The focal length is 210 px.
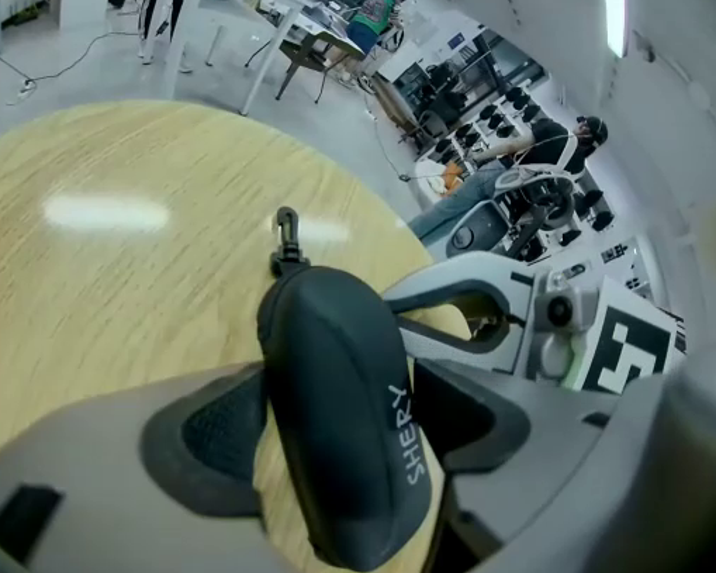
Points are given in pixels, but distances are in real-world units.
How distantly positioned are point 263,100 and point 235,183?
1798mm

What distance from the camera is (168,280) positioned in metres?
0.082

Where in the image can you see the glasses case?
(325,338)

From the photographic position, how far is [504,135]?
195.2cm

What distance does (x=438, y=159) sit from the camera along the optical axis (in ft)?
8.572

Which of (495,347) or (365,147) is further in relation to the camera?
(365,147)

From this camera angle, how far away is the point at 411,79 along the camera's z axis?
3.703 metres

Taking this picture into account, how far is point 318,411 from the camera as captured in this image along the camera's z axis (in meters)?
0.087

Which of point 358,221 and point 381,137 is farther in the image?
point 381,137

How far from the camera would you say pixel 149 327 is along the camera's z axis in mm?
72

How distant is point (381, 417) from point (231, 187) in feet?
0.517

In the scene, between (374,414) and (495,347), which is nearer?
(374,414)

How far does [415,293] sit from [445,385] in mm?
62

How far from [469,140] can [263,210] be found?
3.205 m

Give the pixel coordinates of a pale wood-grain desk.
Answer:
[58,296]

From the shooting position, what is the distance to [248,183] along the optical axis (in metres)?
0.125

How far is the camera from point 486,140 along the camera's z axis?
2.093 meters

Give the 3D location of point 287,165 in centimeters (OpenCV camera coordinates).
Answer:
(-5.8, -10.1, 15.3)

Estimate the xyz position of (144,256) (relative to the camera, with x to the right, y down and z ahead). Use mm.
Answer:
(-106, -11, 75)
